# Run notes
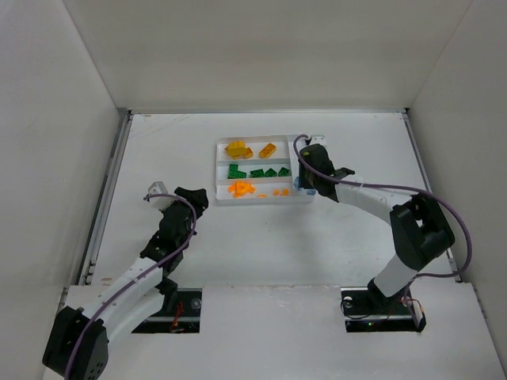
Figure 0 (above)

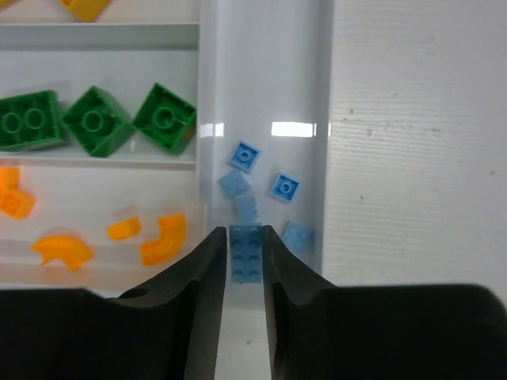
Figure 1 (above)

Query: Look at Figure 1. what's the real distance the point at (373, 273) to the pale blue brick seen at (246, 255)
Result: Straight line: 4.4 inches.
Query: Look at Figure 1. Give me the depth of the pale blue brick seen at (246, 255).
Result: The camera is 5.9 inches from the pale blue brick seen at (246, 255).
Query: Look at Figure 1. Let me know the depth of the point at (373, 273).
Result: Close to 8.5 inches.
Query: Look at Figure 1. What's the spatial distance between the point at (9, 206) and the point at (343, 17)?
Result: Estimated: 10.3 inches.
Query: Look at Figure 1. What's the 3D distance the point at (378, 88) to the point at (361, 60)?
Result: Estimated: 0.9 inches.
